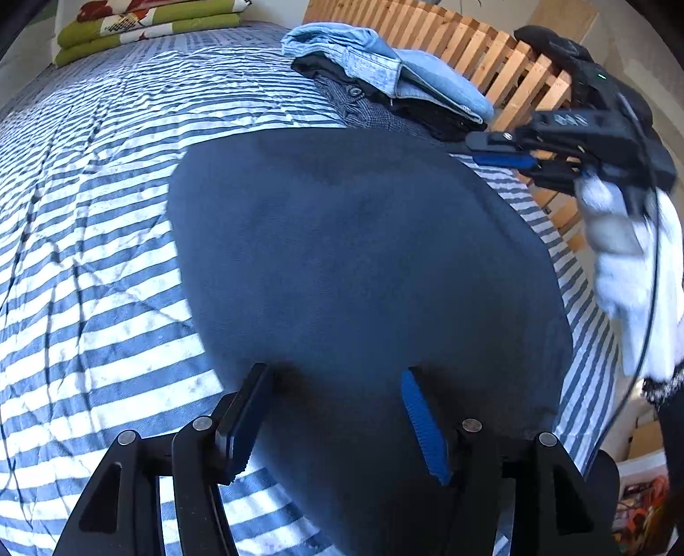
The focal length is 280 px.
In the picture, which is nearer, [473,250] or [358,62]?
[473,250]

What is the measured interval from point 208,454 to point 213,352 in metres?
0.070

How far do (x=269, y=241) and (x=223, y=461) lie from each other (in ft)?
0.358

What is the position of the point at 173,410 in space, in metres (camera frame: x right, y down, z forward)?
(-0.084, 0.065, 0.108)

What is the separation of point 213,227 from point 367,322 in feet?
0.323

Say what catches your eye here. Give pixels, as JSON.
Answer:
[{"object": "white glove", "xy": [627, 269]}]

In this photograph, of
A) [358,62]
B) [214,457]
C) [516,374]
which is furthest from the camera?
[358,62]

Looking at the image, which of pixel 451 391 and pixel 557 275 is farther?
pixel 557 275

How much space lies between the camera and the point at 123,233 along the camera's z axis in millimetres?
147

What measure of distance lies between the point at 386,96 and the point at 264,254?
251 millimetres

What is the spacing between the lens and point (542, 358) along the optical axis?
16.0 cm

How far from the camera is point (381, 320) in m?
0.137

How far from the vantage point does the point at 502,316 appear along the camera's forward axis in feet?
0.528

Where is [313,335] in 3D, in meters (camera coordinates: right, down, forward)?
(-0.013, 0.026, 0.127)

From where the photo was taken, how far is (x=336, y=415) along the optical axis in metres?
0.112

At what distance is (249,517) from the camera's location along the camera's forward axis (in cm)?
8.9

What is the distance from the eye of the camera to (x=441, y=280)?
158 mm

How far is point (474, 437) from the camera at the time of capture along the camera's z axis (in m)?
0.063
